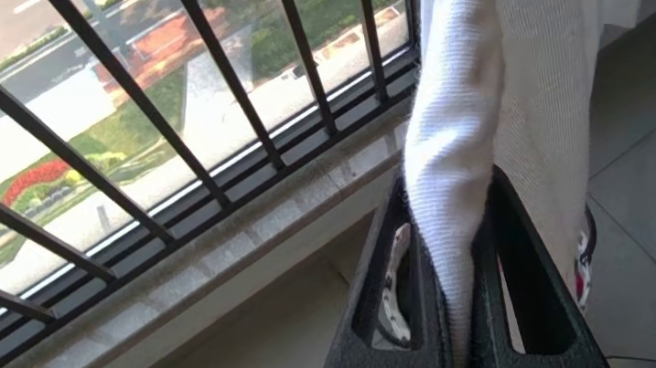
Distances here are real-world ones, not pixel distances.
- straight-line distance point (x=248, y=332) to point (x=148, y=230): 404 millimeters
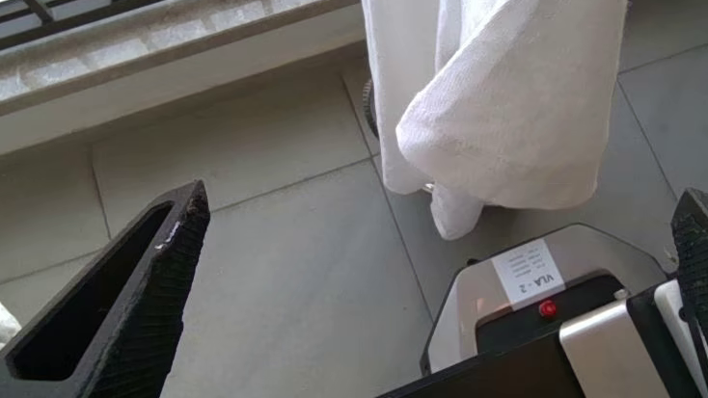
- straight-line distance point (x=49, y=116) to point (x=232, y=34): 436 millimeters
